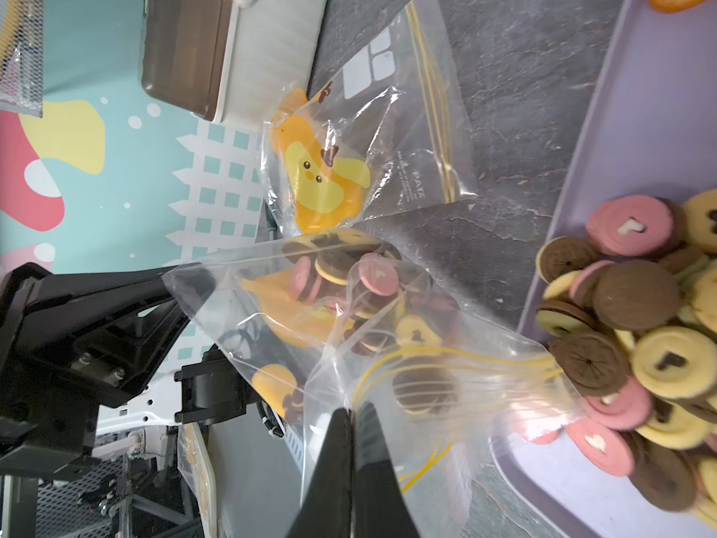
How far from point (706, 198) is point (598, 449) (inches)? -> about 5.2 in
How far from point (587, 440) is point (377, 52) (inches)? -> about 12.5 in
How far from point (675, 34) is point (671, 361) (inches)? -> about 6.5 in
